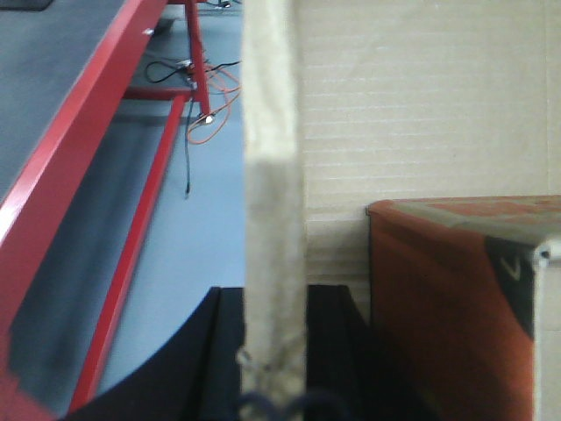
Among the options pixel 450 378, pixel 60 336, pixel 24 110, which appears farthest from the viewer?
pixel 60 336

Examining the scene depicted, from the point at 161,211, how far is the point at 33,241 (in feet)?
1.871

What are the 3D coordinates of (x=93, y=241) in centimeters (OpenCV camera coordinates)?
(-45.6, 13.0, 112.3)

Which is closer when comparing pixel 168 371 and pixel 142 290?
pixel 168 371

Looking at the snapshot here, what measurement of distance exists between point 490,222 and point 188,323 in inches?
3.32

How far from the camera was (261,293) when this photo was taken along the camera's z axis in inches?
2.99

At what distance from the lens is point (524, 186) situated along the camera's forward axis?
0.245m

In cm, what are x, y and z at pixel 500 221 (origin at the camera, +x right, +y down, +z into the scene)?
(6.4, 0.8, 12.1)

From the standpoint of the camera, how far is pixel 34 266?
0.643 m

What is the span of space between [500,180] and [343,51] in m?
0.114

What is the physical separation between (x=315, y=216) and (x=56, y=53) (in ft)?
2.451

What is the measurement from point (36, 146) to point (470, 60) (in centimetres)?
61.2

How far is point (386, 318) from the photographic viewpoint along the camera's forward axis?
0.215 m

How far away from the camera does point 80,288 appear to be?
1073 mm

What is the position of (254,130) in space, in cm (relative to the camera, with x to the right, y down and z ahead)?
(-0.3, -1.1, 7.7)

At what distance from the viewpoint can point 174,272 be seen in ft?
3.664

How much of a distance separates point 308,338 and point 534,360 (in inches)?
2.29

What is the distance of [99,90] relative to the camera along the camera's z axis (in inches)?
30.48

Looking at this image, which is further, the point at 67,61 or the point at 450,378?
the point at 67,61

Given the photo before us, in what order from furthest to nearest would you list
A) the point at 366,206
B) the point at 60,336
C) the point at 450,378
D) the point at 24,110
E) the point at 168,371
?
the point at 60,336 → the point at 24,110 → the point at 366,206 → the point at 450,378 → the point at 168,371

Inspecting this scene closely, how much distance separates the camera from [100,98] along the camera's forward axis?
0.780m

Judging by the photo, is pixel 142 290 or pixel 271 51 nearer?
pixel 271 51

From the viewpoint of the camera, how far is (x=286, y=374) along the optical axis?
0.073 meters
